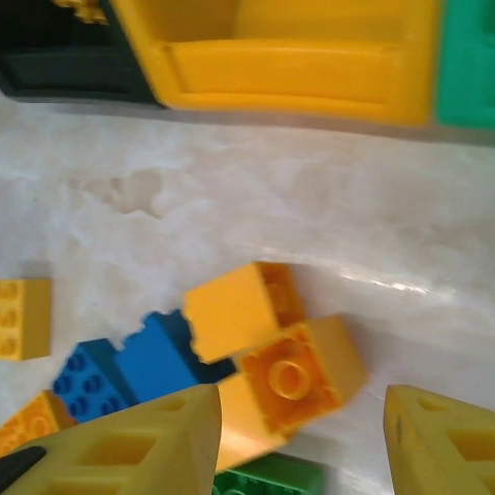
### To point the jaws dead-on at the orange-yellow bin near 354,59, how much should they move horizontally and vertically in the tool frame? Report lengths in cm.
1.8 centimeters to the right and 7.2 centimeters up.

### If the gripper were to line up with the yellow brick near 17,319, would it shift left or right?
Left.

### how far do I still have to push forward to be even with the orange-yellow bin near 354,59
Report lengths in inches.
3.3 inches.

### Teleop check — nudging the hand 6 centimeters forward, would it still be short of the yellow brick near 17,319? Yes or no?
Yes.

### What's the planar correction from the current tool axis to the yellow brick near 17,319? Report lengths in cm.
16.7 centimeters to the left and 6.6 centimeters down.

